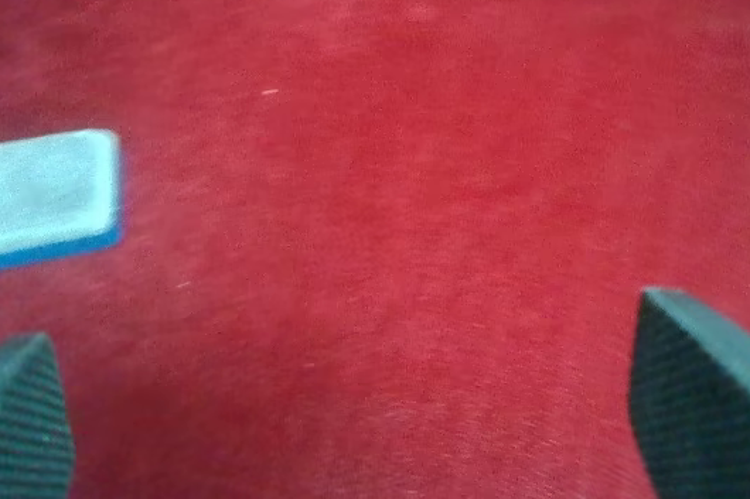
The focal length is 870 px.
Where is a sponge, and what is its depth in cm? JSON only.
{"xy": [30, 197], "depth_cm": 37.6}
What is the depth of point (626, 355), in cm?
35.2
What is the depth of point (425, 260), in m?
0.377
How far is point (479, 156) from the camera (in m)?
0.402
